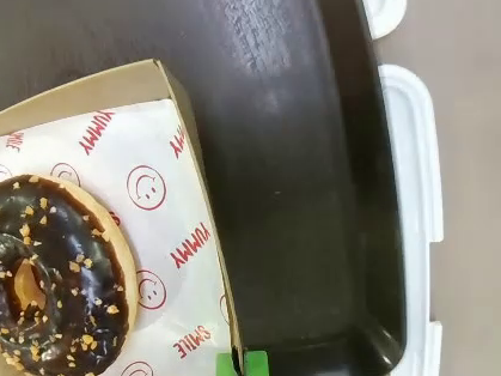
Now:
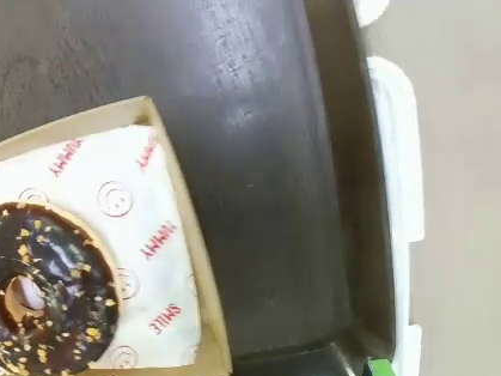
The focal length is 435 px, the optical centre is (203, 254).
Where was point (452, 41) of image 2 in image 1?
[473, 47]
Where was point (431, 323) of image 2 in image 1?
[450, 321]
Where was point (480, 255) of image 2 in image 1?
[499, 256]
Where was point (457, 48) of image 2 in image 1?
[477, 54]
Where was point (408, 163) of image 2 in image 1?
[427, 168]
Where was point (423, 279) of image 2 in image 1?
[443, 278]
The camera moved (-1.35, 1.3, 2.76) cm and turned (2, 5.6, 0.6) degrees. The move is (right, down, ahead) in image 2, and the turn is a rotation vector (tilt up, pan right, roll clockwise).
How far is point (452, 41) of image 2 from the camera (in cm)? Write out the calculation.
In image 1: (473, 47)
Lens distortion: too large to triangulate
Estimated depth ≈ 34.2 cm
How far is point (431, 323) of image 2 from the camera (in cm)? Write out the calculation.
In image 1: (450, 321)
Lens distortion: too large to triangulate
Estimated depth ≈ 45.1 cm
